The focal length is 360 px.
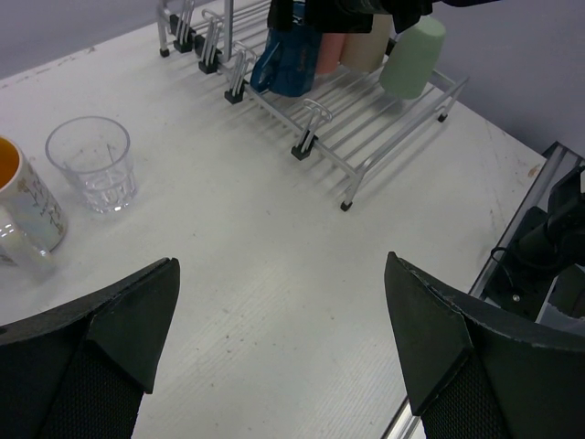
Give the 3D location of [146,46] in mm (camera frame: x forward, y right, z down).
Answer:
(612, -263, -305)

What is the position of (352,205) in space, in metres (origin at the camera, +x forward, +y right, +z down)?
(0.515, 0.078, -0.024)

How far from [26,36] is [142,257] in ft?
1.340

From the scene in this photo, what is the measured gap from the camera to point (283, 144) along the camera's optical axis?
1.808 feet

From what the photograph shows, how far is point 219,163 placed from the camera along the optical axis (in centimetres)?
51.1

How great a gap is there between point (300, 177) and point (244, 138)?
107mm

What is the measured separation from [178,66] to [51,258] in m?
0.380

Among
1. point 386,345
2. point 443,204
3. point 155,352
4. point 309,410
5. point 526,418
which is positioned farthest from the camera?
point 443,204

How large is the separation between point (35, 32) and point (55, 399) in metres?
0.665

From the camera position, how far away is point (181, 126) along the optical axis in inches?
20.97

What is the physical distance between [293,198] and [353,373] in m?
0.238

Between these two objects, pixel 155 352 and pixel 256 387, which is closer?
pixel 155 352

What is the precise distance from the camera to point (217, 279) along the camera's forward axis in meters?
0.422

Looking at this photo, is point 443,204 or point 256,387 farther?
point 443,204

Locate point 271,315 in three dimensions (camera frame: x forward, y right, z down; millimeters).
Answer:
(411, -30, 107)

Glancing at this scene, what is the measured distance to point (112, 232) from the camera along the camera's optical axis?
0.428 meters

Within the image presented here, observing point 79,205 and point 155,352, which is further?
point 79,205

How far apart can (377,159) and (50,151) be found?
37.2 cm

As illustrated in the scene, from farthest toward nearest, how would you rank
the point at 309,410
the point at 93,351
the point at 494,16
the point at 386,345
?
the point at 494,16
the point at 386,345
the point at 309,410
the point at 93,351

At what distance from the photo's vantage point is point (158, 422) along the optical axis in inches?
13.32

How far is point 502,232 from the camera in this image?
21.29 inches

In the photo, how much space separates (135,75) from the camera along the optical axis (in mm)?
572

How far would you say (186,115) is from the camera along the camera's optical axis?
54.7 centimetres
